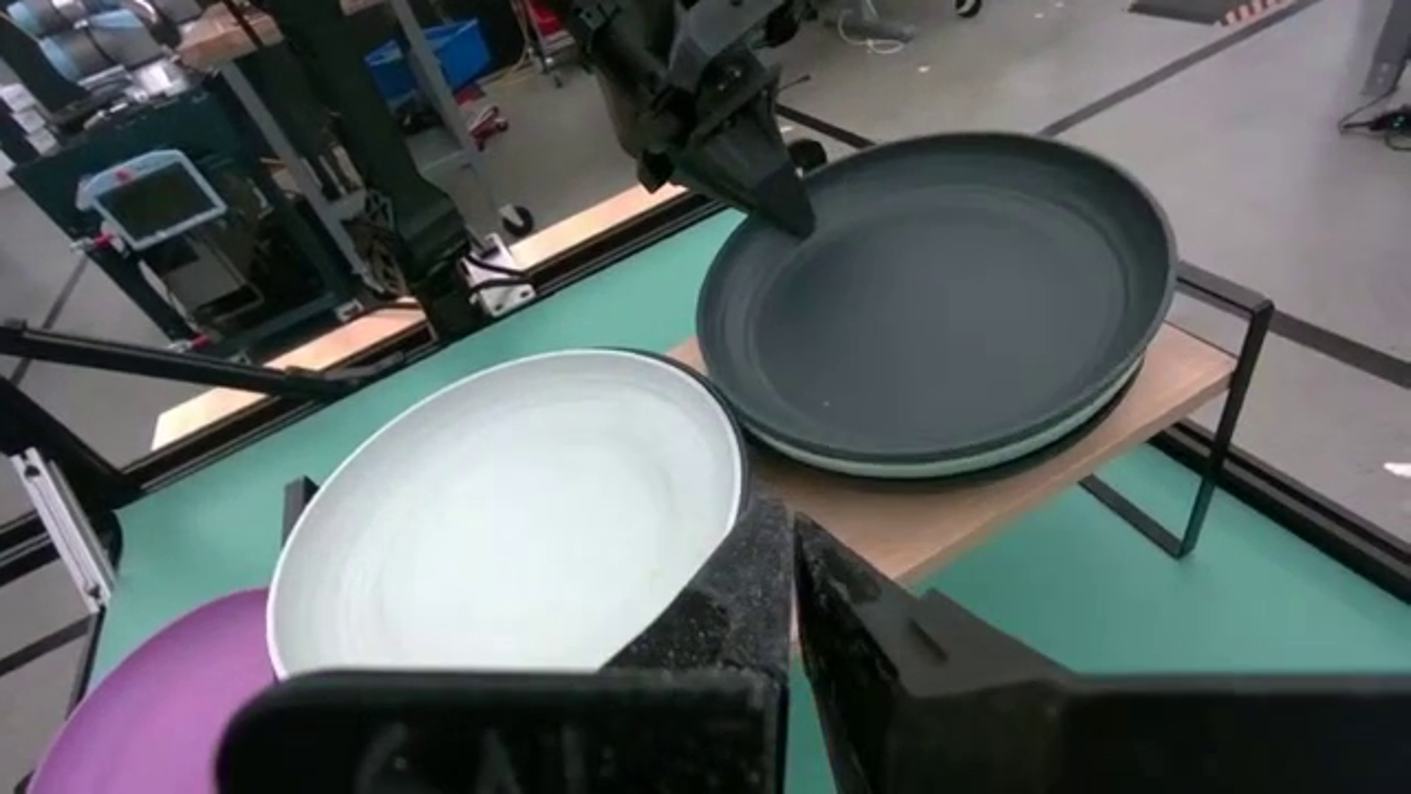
Prompt: How much is the width of the dark grey plate at (918, 334)? Roughly is fine. Tell me briefly.
Response: The dark grey plate at (918, 334) is roughly 19 cm across.

Prompt: Would you say the dark grey plate at (918, 334) or the purple plate at (135, 746) is farther from the camera? Use a full sentence.
Response: In terms of distance to the camera, between the dark grey plate at (918, 334) and the purple plate at (135, 746) the larger belongs to the purple plate.

